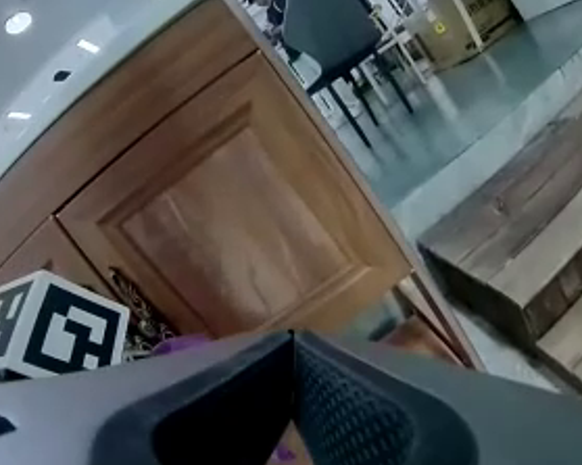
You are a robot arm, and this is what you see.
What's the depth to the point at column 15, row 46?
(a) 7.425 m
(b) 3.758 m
b
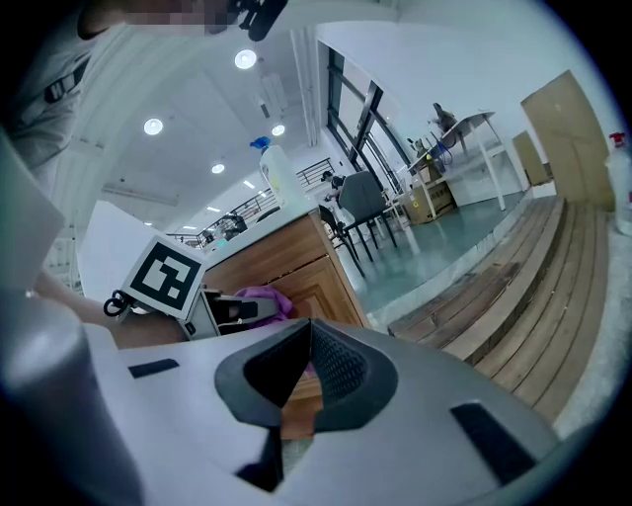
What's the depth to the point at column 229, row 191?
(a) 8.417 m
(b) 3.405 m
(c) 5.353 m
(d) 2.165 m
c
